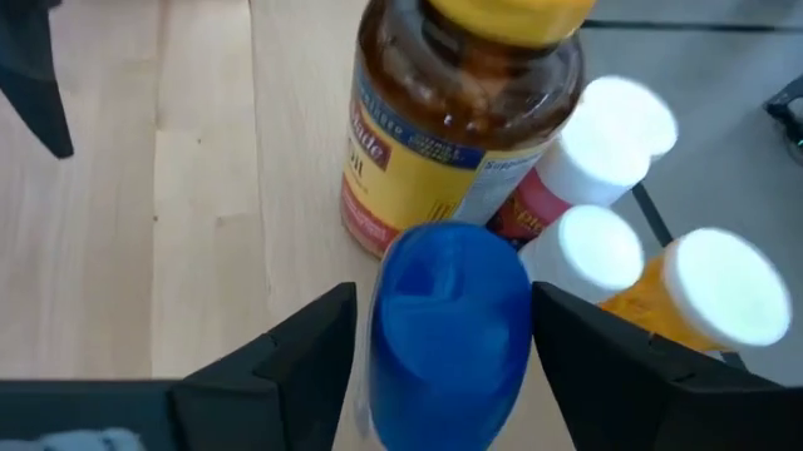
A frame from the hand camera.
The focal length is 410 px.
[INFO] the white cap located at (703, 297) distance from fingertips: 0.103 m
